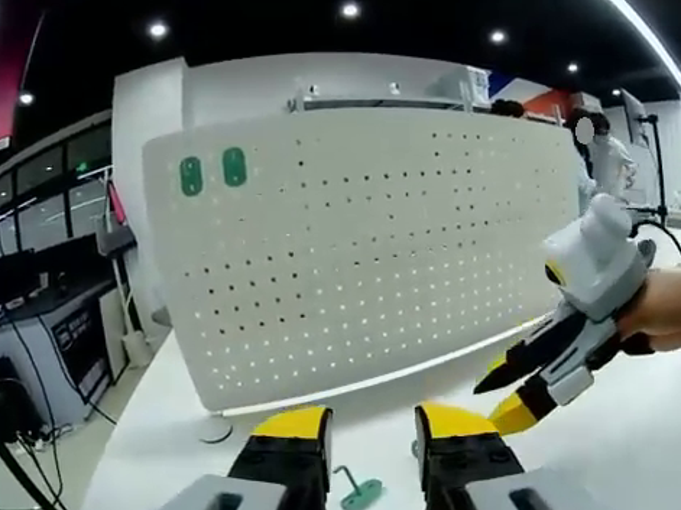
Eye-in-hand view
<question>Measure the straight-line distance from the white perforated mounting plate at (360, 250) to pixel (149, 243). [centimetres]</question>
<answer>241.7</answer>
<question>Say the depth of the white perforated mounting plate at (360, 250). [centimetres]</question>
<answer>37.6</answer>
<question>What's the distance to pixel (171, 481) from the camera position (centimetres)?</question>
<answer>23.5</answer>
